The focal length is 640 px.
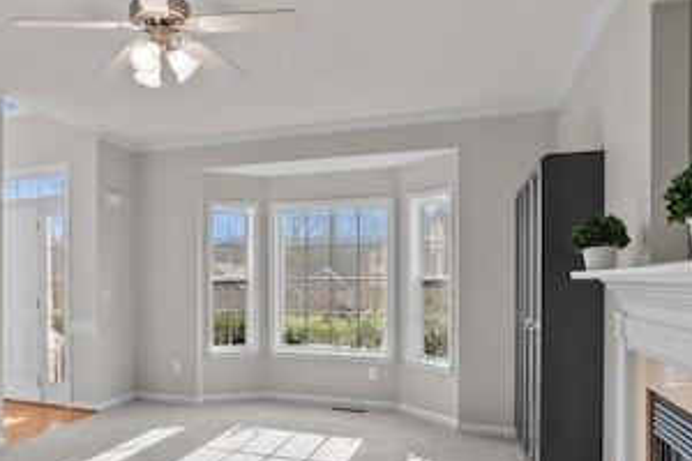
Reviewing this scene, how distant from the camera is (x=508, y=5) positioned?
3479 mm

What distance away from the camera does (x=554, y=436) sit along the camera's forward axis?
11.9 ft

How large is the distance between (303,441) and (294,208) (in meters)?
2.44

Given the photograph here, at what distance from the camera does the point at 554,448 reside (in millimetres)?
3626

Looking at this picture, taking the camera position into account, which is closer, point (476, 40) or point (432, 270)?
point (476, 40)

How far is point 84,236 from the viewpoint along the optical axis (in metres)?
5.44

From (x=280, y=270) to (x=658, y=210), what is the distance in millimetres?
4088

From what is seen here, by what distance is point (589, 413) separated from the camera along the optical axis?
3577 millimetres

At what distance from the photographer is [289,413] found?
567 cm

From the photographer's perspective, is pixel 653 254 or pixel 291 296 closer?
pixel 653 254

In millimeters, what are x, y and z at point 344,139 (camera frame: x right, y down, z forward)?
(-61, -762, 5676)

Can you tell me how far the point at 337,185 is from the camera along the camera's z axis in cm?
629

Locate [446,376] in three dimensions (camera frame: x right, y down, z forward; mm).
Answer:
(785, 1240, 5552)

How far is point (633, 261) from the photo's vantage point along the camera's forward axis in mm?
3021

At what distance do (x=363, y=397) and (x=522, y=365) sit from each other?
1896 mm

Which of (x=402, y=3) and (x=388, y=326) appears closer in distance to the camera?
(x=402, y=3)

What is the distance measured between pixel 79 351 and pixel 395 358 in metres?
2.92

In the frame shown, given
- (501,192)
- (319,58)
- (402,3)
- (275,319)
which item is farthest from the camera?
(275,319)

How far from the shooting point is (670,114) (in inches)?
109

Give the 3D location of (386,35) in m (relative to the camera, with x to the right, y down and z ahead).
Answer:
(0.18, -1.05, 3.74)

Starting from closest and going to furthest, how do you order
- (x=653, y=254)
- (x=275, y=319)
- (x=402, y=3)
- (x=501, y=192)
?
(x=653, y=254)
(x=402, y=3)
(x=501, y=192)
(x=275, y=319)

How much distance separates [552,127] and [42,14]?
150 inches

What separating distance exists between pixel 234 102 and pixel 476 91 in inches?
67.6
